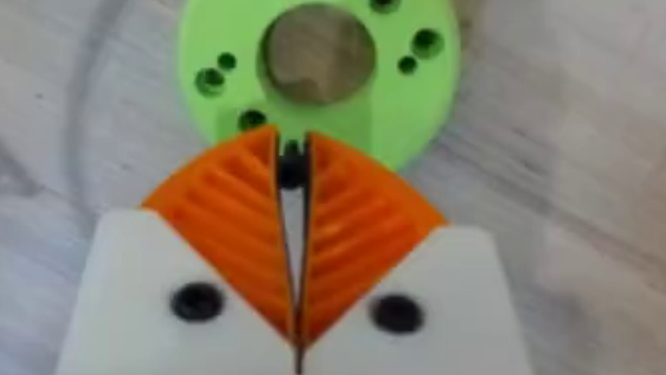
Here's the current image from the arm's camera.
Along the viewing direction, how far away is the spot at x=589, y=220?

27.3 cm

From where the camera sits, does the spot at x=2, y=70 lie nearer than the spot at x=589, y=344? True or false?

true

Estimate depth: the spot at x=529, y=120.

25.9 cm

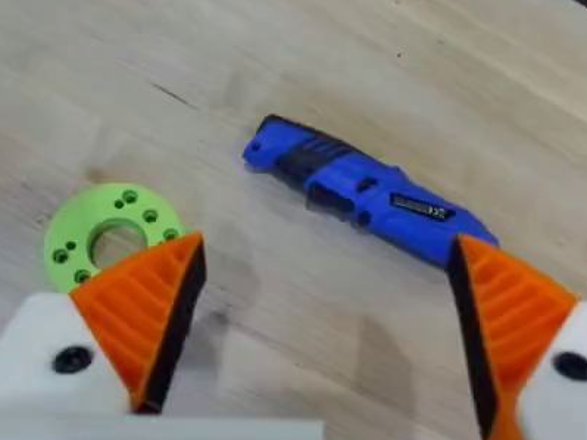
Along the viewing direction, how far away is the spot at x=183, y=386?

35.9 cm

From where the camera sits, does the spot at x=65, y=253 lie nearer than the spot at x=533, y=64? True or false?

true

Estimate depth: the spot at x=527, y=240.

45.2 cm

